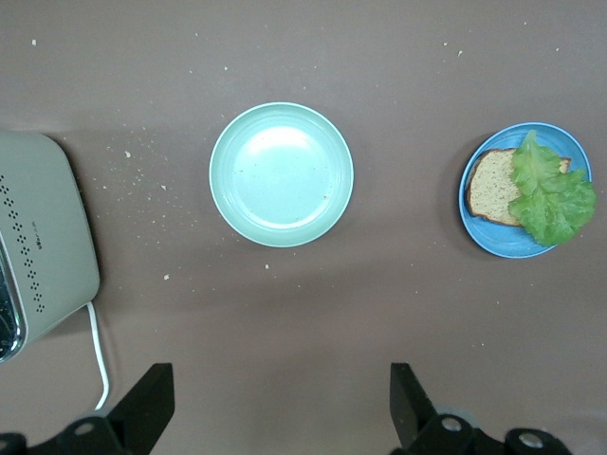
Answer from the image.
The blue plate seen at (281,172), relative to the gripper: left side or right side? left
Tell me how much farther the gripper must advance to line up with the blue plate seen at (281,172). about 37.0 cm
